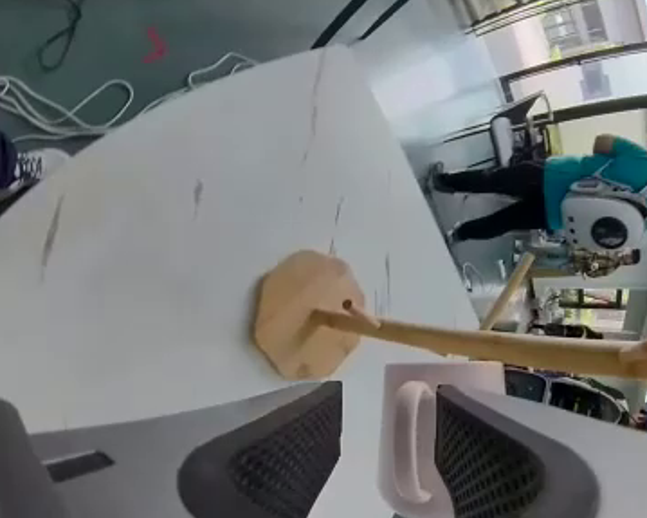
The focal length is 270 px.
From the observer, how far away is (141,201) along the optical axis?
0.242 metres

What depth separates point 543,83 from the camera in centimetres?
249.1

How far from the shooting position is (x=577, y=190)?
97.0cm

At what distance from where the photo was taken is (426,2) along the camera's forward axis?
188.7cm

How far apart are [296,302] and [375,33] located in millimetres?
2014

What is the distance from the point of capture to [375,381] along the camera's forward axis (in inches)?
15.93

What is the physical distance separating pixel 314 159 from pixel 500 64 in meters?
4.178

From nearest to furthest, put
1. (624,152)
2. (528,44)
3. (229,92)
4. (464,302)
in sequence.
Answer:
(229,92) → (464,302) → (624,152) → (528,44)

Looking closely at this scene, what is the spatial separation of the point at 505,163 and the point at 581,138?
2387 mm

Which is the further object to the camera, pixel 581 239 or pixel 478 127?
pixel 478 127

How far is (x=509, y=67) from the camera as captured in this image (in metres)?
2.669

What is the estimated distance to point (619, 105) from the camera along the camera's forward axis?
186.6 cm

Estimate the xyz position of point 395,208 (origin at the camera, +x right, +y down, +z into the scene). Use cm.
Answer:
(11.9, -8.6, 44.0)

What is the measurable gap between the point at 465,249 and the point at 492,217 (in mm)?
550

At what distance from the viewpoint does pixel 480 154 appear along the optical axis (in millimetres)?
2367

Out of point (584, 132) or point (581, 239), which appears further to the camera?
point (584, 132)

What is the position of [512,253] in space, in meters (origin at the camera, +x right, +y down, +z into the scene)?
(2.424, -0.067, 2.961)

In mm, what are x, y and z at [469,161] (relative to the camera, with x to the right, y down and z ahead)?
(1338, -932, 2215)

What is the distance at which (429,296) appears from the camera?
1.617 feet

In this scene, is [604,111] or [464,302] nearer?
[464,302]

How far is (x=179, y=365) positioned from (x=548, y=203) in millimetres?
1746

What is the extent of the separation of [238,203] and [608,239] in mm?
1492

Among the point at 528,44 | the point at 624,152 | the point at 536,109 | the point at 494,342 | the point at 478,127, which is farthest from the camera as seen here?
the point at 536,109
